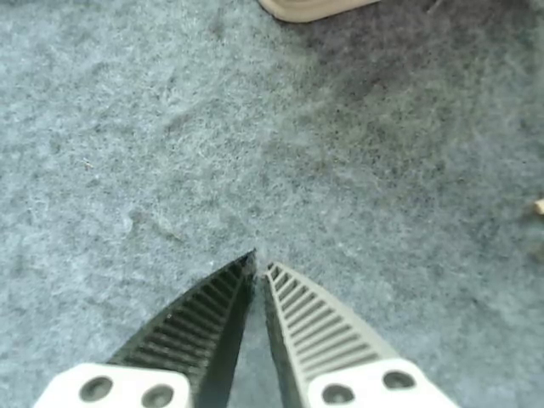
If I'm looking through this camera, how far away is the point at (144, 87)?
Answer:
150mm
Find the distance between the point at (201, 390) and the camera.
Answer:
77mm
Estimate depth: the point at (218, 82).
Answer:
146mm
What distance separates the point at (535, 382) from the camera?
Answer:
122mm
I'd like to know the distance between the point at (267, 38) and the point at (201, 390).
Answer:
121mm
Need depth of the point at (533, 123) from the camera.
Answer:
129mm
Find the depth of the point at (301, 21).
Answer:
143mm
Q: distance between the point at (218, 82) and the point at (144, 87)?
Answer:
30mm
